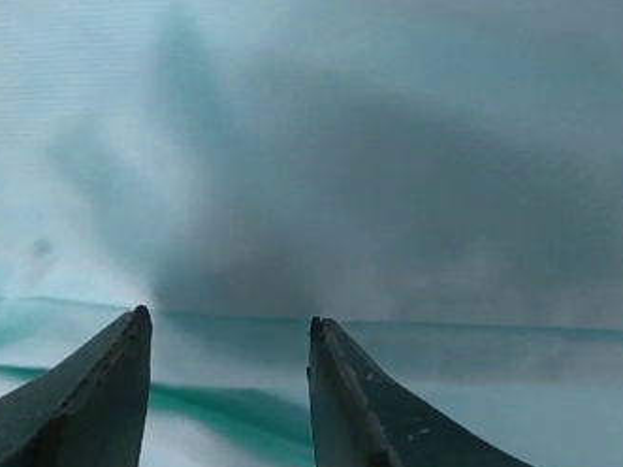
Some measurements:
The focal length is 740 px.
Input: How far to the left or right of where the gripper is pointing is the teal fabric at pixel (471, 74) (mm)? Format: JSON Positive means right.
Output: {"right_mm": 44}
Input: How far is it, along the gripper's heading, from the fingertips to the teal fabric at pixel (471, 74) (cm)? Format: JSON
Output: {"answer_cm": 2.8}
